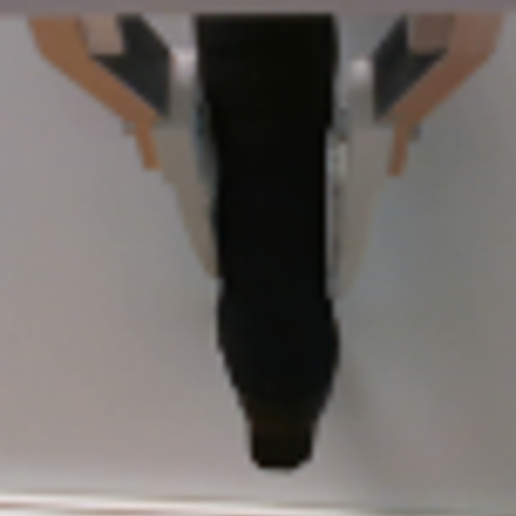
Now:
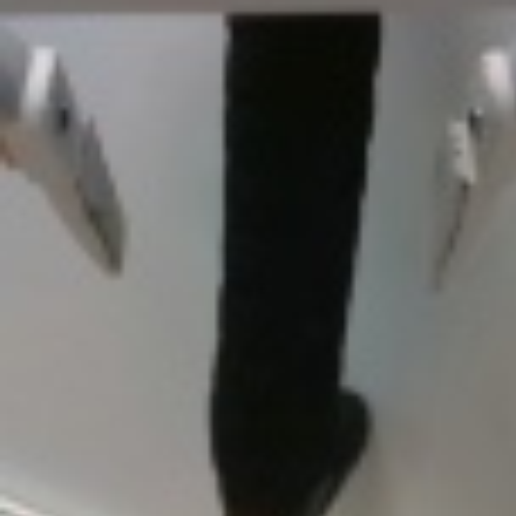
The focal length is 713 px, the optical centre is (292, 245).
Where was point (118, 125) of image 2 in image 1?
out of view
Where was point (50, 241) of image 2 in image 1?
out of view
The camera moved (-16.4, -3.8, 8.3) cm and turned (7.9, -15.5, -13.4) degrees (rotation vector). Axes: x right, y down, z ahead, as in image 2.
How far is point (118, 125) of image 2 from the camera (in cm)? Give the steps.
Match in image 1: out of view, so can't triangulate
Estimated depth ≈ 24.1 cm
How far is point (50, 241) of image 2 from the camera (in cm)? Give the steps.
Match in image 1: out of view, so can't triangulate
Estimated depth ≈ 27.1 cm
